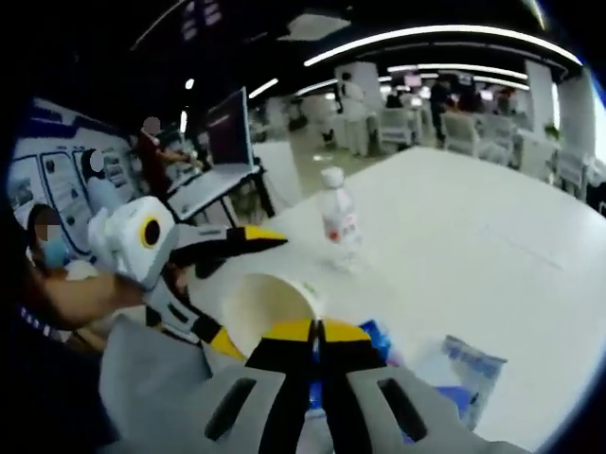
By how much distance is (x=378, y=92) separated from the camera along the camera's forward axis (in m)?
3.816

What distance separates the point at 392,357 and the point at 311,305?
6.52 inches

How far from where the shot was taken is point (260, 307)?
137 mm

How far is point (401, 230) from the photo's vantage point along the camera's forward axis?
0.412m

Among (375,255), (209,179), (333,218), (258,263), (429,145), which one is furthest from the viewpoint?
(429,145)

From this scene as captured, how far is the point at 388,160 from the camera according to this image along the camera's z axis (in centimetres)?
80.0

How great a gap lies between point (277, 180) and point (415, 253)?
1.824 meters

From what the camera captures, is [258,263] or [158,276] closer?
[158,276]

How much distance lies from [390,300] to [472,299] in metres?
0.141

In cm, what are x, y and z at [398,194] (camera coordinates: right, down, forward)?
(24.7, -10.5, 54.1)

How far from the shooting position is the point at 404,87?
2.426 metres

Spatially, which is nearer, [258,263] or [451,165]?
[258,263]

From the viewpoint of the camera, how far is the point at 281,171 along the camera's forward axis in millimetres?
2004

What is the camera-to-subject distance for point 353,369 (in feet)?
0.198

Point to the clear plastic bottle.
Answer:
[338,221]

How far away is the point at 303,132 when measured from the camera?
4.671 m

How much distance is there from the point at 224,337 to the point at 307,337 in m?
0.096

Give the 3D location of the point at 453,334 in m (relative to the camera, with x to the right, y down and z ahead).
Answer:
(0.194, 0.144, 0.200)
